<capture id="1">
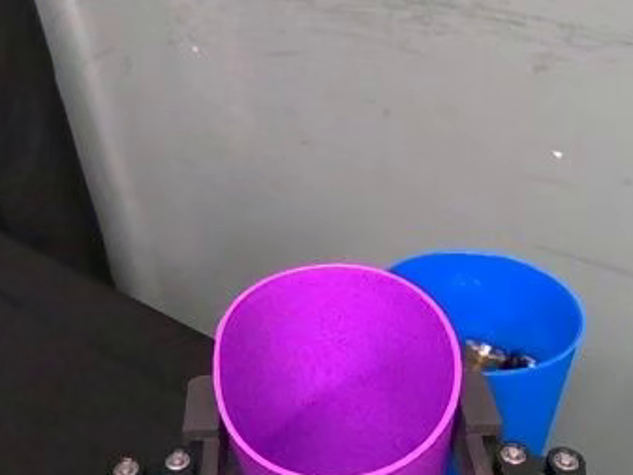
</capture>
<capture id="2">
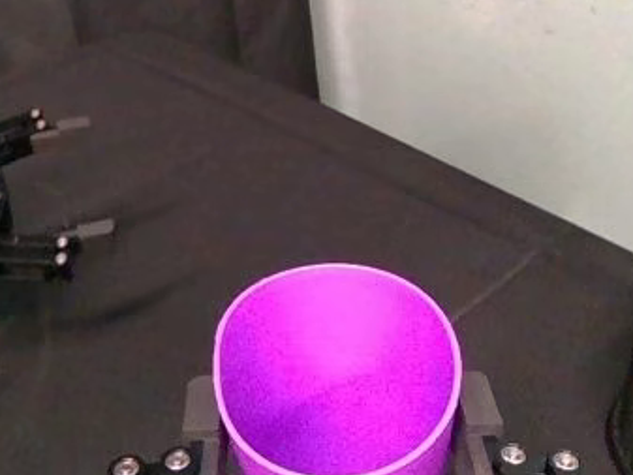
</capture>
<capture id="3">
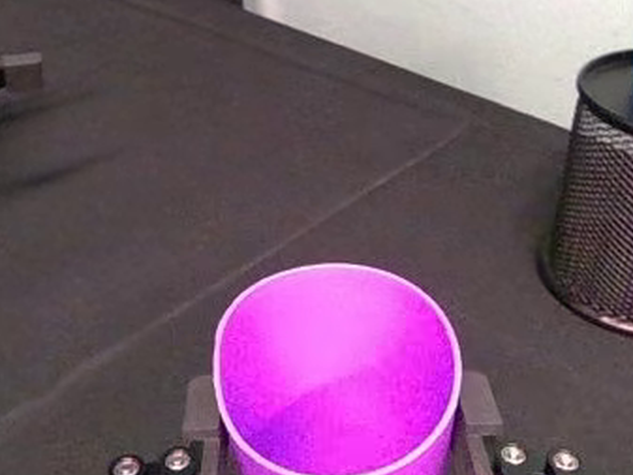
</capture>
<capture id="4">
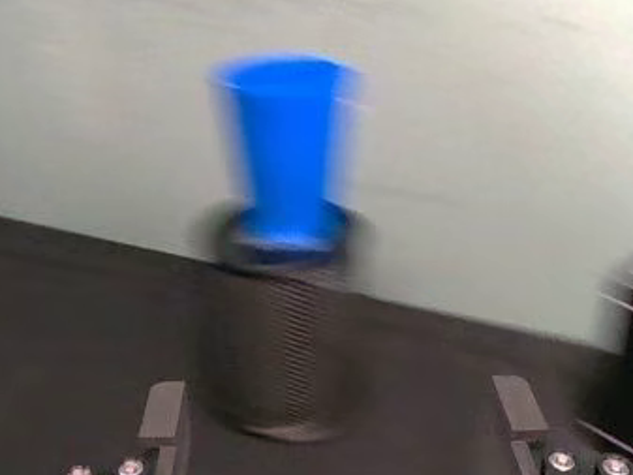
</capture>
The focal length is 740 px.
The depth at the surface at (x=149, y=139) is 34.3 inches.
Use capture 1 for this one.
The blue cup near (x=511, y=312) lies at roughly 9.7 inches from the camera.
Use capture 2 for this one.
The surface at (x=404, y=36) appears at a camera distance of 37.5 inches.
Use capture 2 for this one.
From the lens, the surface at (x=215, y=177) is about 23.0 inches away.
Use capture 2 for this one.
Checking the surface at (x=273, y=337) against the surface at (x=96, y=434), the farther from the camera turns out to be the surface at (x=96, y=434).
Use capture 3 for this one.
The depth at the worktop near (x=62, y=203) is 16.3 inches.
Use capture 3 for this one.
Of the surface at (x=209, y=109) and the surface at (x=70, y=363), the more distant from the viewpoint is the surface at (x=209, y=109).
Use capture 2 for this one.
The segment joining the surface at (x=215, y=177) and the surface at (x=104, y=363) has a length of 7.8 inches.
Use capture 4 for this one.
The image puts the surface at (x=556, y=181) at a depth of 26.8 inches.
